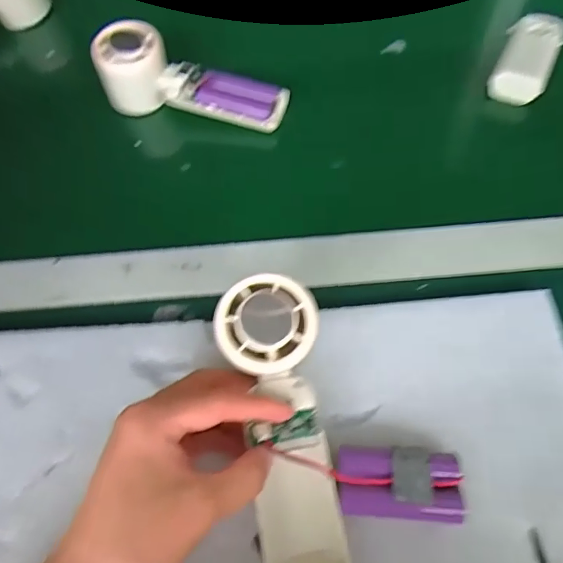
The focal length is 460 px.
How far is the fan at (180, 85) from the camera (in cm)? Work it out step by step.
Edge pixels: (91, 42), (276, 130)
True size: about 17.8 cm
Size in the image = sqrt((276 - 91)^2 + (130 - 42)^2) = 205 px
Depth = focal length * true size / size in the image = 460 * 17.8 / 205 = 39.9 cm
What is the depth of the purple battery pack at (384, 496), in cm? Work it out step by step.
Edge pixels: (338, 486), (461, 495)
True size: about 6.9 cm
Size in the image = sqrt((461 - 338)^2 + (495 - 486)^2) = 123 px
Depth = focal length * true size / size in the image = 460 * 6.9 / 123 = 25.8 cm
